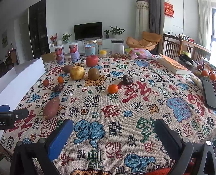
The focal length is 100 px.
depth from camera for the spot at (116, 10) 2192 millimeters, roughly.
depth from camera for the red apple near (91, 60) 466 millimeters, roughly.
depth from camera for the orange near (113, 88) 295 millimeters, roughly.
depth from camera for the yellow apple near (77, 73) 359 millimeters, roughly.
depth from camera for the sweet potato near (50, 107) 213 millimeters, roughly.
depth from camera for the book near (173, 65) 419 millimeters, roughly.
